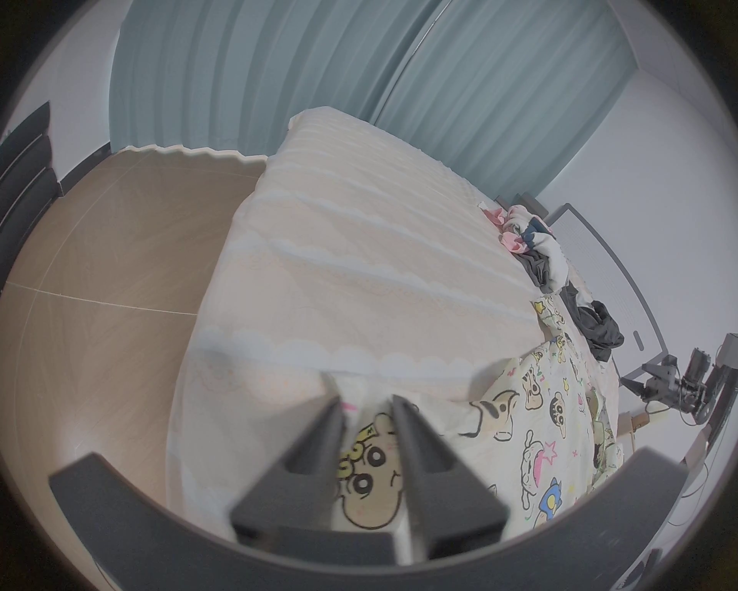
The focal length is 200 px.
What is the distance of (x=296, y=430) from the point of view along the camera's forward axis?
0.078 meters

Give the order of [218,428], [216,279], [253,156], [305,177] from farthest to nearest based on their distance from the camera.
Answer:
[253,156] > [305,177] > [216,279] > [218,428]

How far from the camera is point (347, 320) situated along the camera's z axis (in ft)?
0.405

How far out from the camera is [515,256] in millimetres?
448

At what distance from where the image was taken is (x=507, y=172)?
4.221 ft

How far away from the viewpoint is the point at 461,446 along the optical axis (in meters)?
0.087

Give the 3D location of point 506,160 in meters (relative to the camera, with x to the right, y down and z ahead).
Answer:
(1.083, -1.062, 1.185)

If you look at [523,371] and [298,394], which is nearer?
[298,394]

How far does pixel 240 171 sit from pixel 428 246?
1.145m

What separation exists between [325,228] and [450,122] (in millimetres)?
1394

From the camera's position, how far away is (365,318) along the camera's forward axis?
0.130 m

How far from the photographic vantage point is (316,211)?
17.6 cm

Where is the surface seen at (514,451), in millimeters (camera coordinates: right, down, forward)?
(106, 113, 100)

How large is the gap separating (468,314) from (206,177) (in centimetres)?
119.7

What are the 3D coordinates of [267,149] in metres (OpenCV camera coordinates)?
(-0.603, -0.869, 0.942)

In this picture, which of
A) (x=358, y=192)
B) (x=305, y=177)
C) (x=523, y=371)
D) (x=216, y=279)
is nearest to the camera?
(x=216, y=279)

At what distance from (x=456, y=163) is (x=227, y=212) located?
144.9cm

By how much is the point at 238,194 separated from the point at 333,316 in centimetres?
96.0

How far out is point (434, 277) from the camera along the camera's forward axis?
7.65 inches

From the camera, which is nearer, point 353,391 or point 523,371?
point 353,391

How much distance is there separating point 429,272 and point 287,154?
26.5 centimetres

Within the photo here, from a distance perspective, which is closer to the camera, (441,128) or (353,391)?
(353,391)

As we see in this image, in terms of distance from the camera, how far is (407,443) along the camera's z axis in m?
0.062
